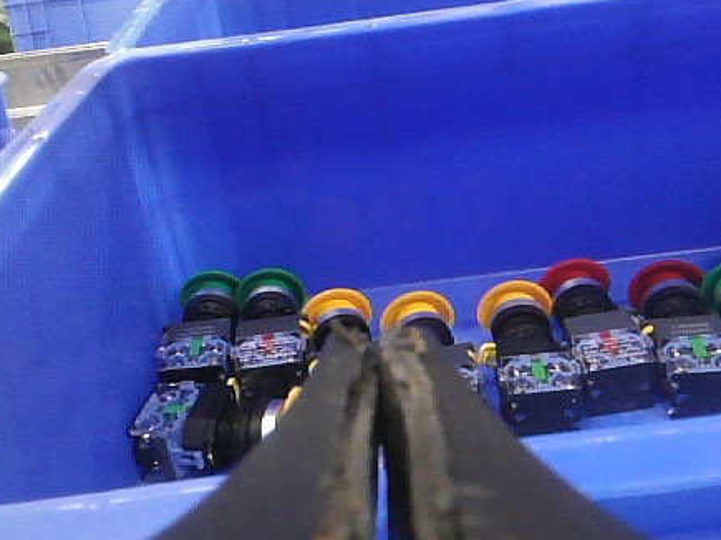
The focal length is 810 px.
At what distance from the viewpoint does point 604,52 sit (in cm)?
41.6

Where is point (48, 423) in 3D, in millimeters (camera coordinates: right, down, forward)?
(-108, 53, 292)

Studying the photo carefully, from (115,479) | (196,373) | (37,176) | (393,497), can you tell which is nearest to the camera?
(393,497)

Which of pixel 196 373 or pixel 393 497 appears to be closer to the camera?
pixel 393 497

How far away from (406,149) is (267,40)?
95 millimetres

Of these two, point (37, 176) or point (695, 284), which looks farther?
point (695, 284)

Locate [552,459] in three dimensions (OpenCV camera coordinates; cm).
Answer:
(3.7, 3.6, 16.1)

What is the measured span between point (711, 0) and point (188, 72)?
0.889ft

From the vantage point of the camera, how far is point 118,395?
1.180 feet

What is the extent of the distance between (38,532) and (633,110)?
1.219 ft

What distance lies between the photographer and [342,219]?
1.516 feet

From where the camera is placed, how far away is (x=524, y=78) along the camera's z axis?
422 millimetres

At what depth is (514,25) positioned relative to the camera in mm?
407

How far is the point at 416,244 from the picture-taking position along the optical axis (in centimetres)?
47.2

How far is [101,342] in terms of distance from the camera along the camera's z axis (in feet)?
1.14

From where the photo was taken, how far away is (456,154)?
0.44 m

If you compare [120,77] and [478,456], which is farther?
[120,77]

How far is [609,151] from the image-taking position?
1.463 ft

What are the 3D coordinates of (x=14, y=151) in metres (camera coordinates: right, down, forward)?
(-0.131, -0.045, 0.309)

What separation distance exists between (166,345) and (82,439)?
0.10 meters

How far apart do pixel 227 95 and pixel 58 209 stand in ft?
0.43

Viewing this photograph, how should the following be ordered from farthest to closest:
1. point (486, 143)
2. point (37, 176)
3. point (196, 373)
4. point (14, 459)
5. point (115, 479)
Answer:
point (486, 143), point (196, 373), point (115, 479), point (37, 176), point (14, 459)

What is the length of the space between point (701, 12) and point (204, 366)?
1.007 feet
